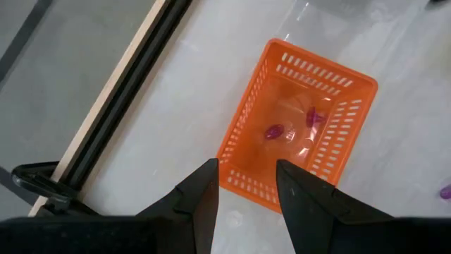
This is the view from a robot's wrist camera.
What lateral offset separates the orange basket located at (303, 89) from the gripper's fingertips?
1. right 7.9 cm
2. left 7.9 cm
1. right 7.9 cm
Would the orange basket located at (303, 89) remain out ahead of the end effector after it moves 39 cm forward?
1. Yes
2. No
2. No
